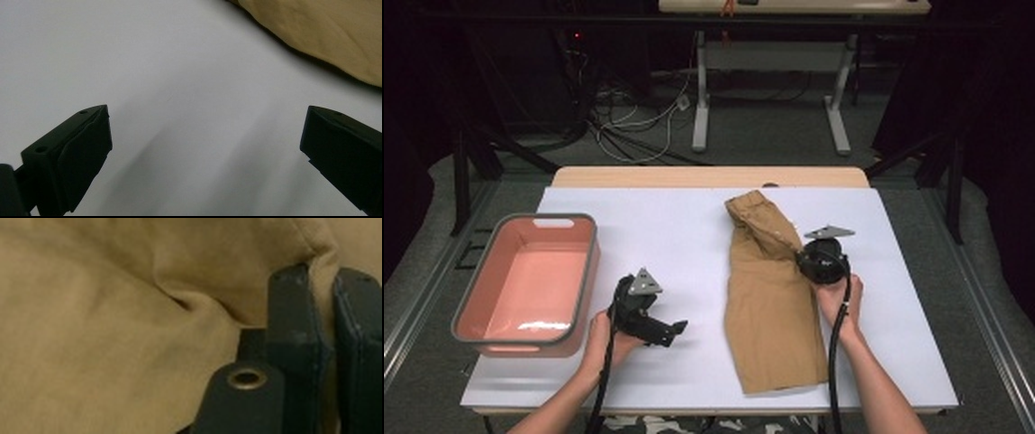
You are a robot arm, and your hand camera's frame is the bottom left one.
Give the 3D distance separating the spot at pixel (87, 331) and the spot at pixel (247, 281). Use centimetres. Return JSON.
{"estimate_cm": 4.0}
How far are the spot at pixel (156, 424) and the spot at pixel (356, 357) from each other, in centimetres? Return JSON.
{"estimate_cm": 4.8}
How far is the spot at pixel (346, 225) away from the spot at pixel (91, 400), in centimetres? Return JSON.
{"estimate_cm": 7.9}
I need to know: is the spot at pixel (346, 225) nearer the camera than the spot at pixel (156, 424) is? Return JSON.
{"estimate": false}
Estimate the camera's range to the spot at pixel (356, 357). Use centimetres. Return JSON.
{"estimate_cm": 7.2}
